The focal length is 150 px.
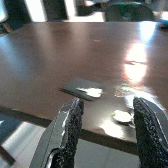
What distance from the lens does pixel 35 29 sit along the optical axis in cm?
85.1

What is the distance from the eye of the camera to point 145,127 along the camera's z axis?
3.15 inches

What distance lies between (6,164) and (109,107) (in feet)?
3.038

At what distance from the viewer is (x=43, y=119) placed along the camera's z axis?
1.033ft

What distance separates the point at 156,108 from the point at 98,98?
25.2cm

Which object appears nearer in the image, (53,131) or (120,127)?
(53,131)

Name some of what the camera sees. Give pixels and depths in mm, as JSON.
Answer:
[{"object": "glossy brown table", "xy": [136, 65], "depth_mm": 427}]

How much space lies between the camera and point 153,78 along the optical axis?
0.371m

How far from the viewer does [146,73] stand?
391 millimetres

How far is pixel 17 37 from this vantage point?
798 mm

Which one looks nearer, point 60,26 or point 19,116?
point 19,116

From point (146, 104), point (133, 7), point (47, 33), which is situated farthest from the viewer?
point (133, 7)

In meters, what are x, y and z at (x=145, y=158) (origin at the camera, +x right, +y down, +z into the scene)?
(0.033, 0.040, 0.078)

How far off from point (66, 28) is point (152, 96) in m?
0.639

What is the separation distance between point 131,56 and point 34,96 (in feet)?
1.035

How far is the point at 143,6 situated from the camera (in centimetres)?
93.1

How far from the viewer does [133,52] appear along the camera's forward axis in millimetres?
495

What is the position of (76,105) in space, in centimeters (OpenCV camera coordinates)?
(-0.5, 1.4, 9.6)
